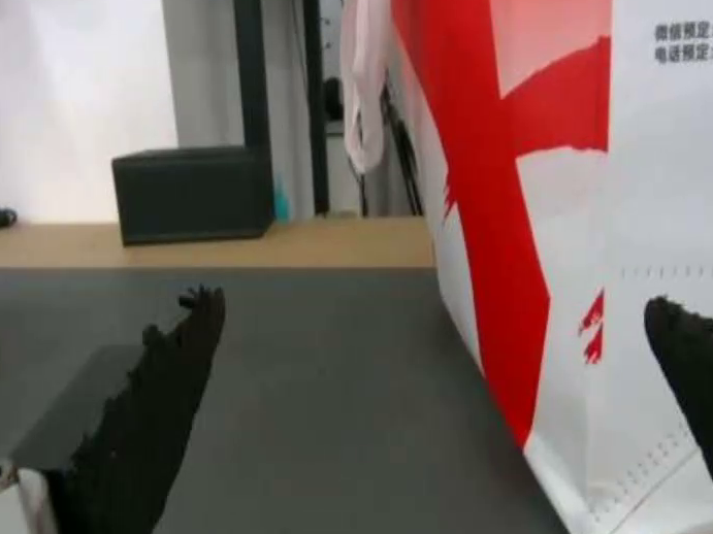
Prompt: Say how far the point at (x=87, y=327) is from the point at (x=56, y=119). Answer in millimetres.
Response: ~542 millimetres

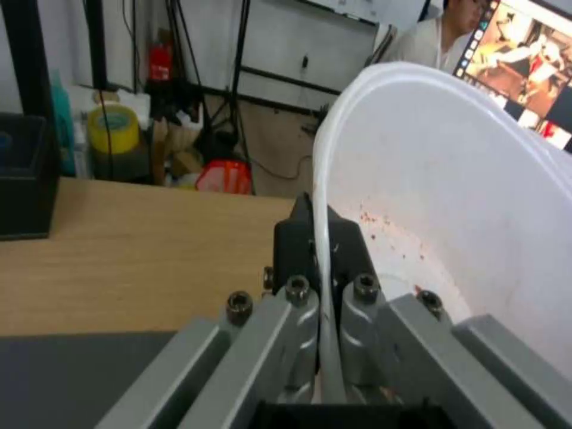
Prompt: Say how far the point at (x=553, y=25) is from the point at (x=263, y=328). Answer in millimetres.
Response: ~1361 millimetres

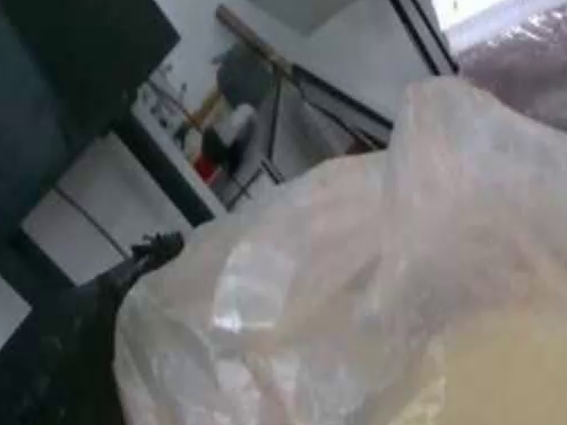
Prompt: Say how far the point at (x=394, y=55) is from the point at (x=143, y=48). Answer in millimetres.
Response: ~1821 millimetres

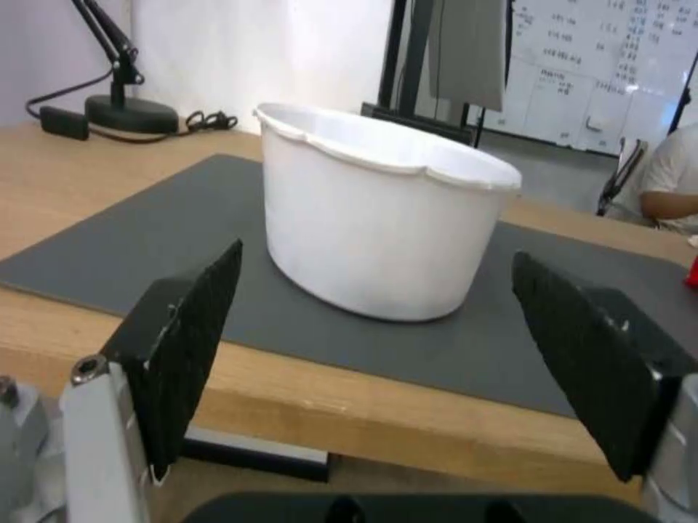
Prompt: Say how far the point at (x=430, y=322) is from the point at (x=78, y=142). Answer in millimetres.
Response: ~510 millimetres

